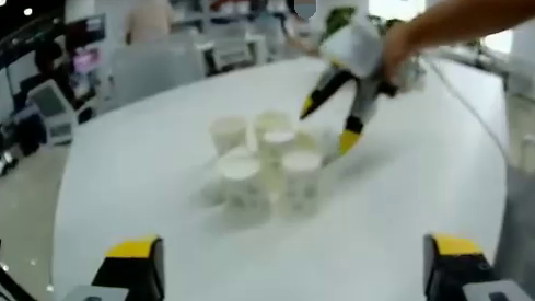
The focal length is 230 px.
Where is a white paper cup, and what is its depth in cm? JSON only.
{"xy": [228, 130], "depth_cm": 38.6}
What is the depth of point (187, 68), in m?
1.018
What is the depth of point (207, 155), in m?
0.472
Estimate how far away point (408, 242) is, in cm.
26.0
